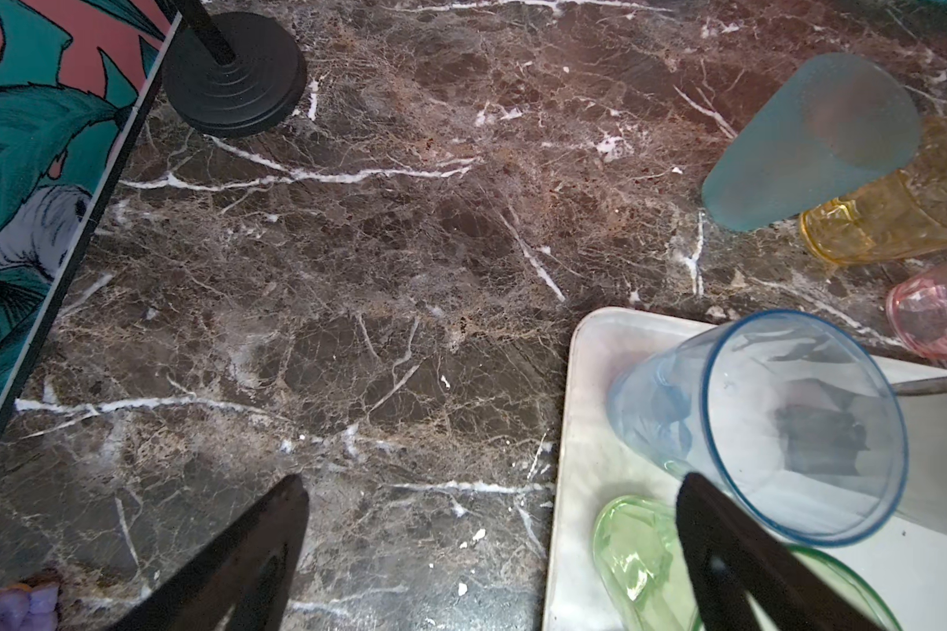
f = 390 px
1. how far should the hand go to the side and up or down to be in front of the tall green tumbler
A) left: 201 mm, up: 54 mm
B) right: 201 mm, up: 54 mm
C) left: 201 mm, down: 54 mm
D) right: 201 mm, down: 54 mm
B
2. Is the black stand at pixel 235,65 left or right of the gripper, and by how much?
A) right: 211 mm
B) left: 211 mm
B
3. The tall green tumbler: how far in front of the fingers, along the direction the hand points?
A) 110 mm
B) 176 mm
B
